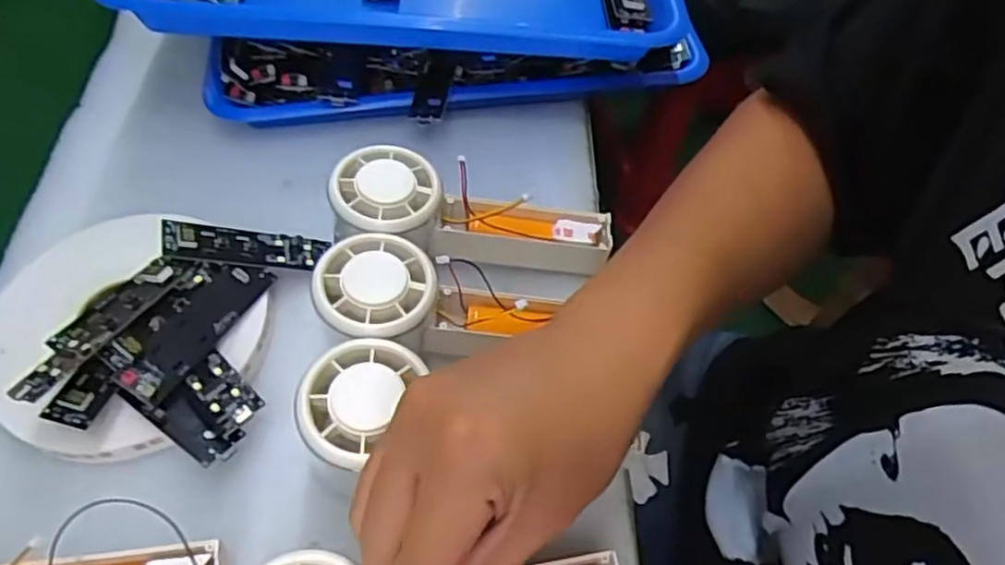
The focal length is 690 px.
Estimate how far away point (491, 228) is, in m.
0.357
